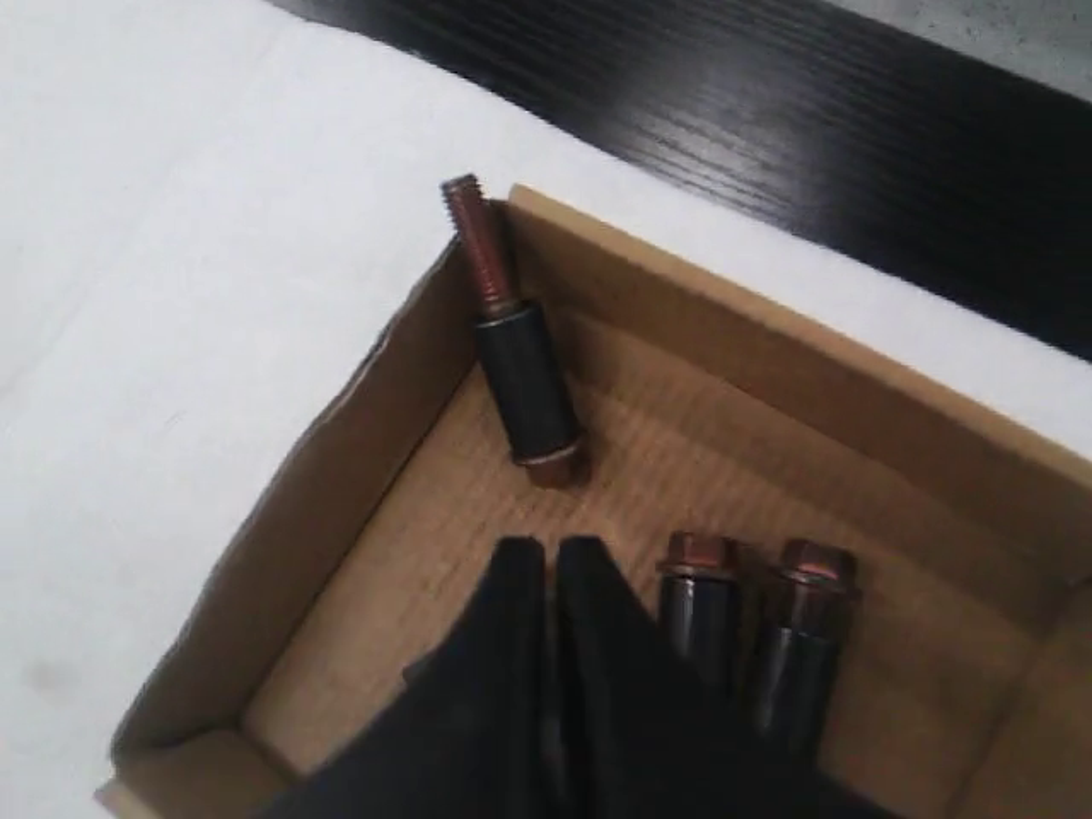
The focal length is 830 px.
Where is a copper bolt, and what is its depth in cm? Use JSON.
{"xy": [471, 214], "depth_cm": 20.0}
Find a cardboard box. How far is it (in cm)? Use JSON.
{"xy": [744, 422], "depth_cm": 21.8}
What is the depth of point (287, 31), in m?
0.275
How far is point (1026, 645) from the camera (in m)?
0.190
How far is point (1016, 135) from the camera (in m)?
0.235
